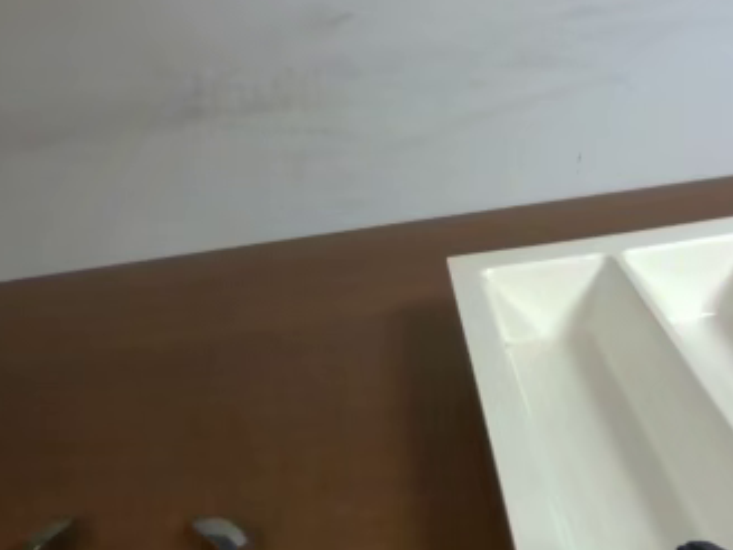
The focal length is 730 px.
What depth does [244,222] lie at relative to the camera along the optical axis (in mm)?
617

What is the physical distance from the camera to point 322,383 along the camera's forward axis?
422 millimetres

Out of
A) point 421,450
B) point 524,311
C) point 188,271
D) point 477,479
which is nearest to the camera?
point 477,479

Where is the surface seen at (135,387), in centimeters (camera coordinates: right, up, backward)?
(-14.7, -7.1, -44.9)

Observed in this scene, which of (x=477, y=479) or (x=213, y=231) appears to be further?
(x=213, y=231)

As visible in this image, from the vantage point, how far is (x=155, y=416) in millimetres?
415

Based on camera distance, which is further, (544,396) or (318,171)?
(318,171)

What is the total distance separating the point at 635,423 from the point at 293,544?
174 millimetres

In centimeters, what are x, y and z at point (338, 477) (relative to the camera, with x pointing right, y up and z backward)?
(-1.4, -9.9, -34.9)

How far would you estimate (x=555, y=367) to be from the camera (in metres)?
0.40

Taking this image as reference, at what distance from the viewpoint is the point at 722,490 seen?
0.906 ft

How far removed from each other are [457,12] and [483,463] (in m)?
0.35

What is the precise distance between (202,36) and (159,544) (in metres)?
0.39

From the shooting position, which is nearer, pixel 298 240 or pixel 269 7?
pixel 269 7

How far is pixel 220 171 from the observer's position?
0.60 meters

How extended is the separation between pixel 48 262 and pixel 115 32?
209 millimetres

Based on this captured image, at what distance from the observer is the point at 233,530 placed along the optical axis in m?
0.32

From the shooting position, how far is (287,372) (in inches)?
17.31

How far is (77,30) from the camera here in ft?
1.82

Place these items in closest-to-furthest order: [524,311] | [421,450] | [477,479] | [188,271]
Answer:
1. [477,479]
2. [421,450]
3. [524,311]
4. [188,271]

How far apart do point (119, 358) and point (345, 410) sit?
18.0 cm

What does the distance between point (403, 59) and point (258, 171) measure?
144 mm

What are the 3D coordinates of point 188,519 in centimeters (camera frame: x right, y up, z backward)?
(-8.5, -11.8, -33.7)
